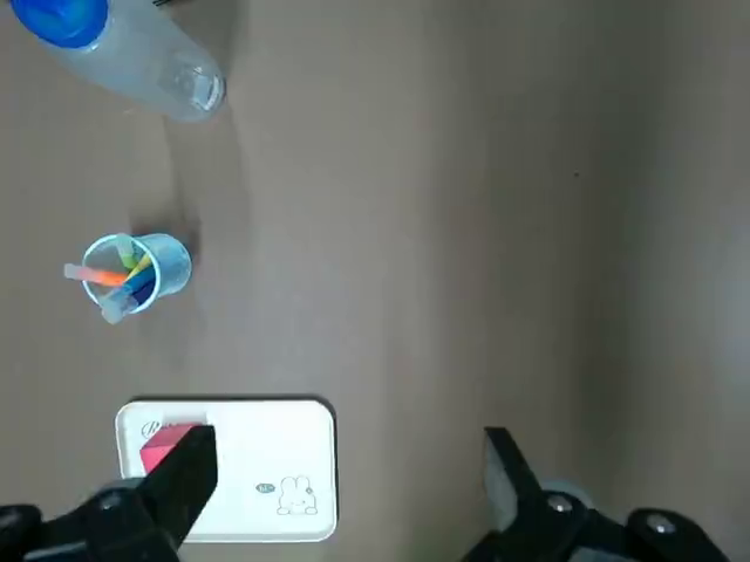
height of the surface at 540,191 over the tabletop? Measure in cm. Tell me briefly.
Measured up from the tabletop, the surface at 540,191 is at 0.0 centimeters.
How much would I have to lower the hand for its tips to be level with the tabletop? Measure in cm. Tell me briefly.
To bring its tips level with the tabletop, the hand must descend 45.6 centimeters.
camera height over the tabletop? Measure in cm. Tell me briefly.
The camera is 60.2 centimeters above the tabletop.
